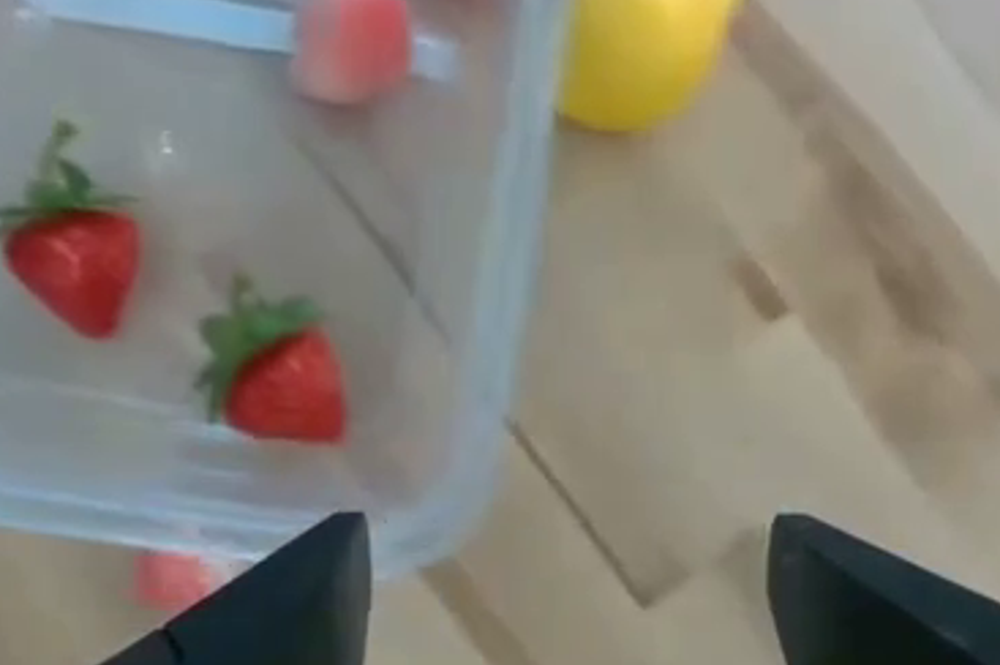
down or up in the image to keep the gripper away from the lemon at (644,36)?
down
Toward which side edge of the image should the lemon at (644,36) be moved to line up with the gripper?
left
